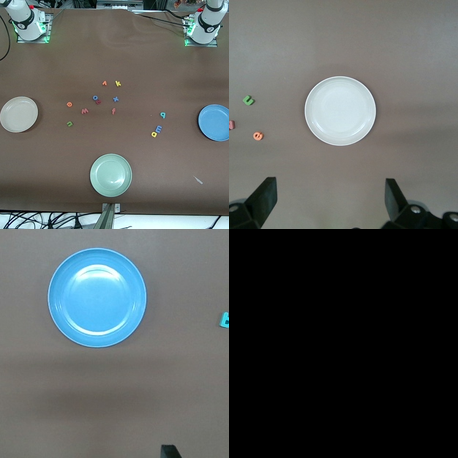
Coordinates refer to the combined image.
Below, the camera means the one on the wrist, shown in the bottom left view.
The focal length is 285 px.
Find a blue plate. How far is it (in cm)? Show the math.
Position in the image: (97, 296)
Endpoints: (47, 298), (147, 298)
Size in pixels = 147 - 47 = 100 px
Real size ≈ 20.0 cm
Depth = focal length × real size / size in pixels = 285 × 20.0 / 100 = 57.0 cm
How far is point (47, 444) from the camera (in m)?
0.653
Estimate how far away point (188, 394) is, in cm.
63.2
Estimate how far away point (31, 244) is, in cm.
57.1
